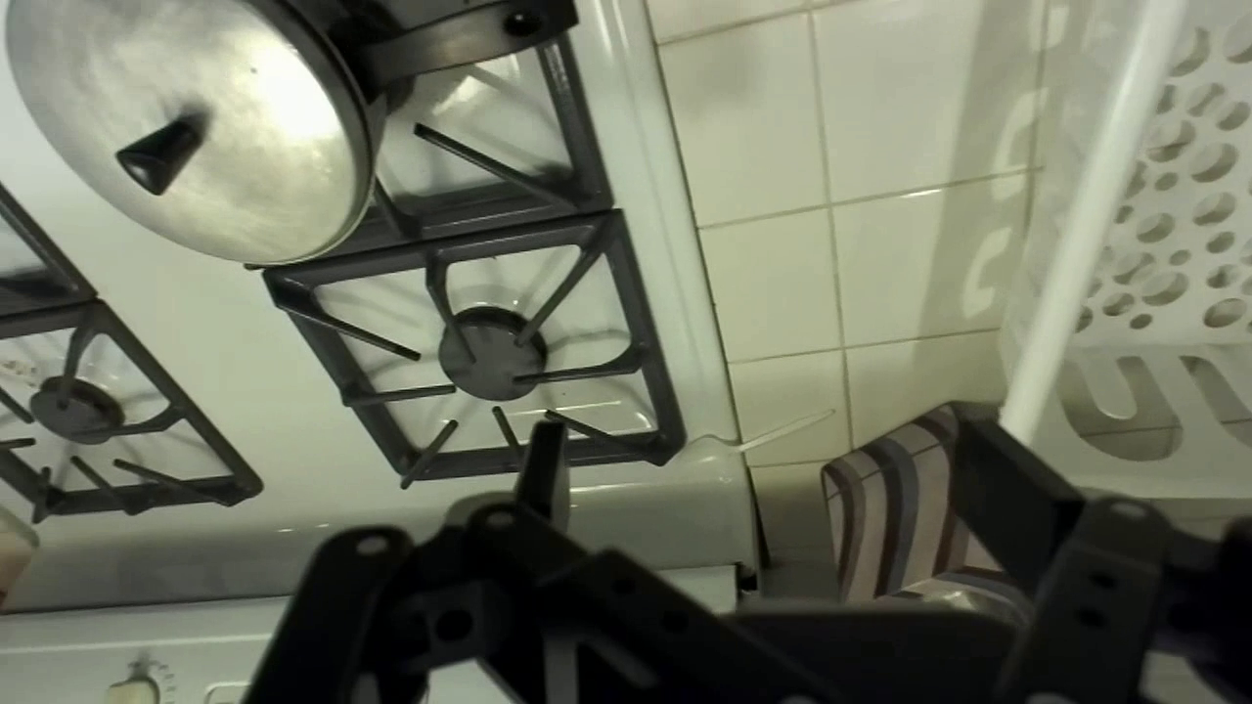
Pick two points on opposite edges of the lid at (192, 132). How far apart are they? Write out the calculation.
Real span ≈ 15.8 cm
Edges: (41, 132), (366, 132)
Span in pixels = 366 - 41 = 325 px
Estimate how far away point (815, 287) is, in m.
0.474
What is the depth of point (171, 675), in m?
0.587
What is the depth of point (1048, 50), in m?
0.366
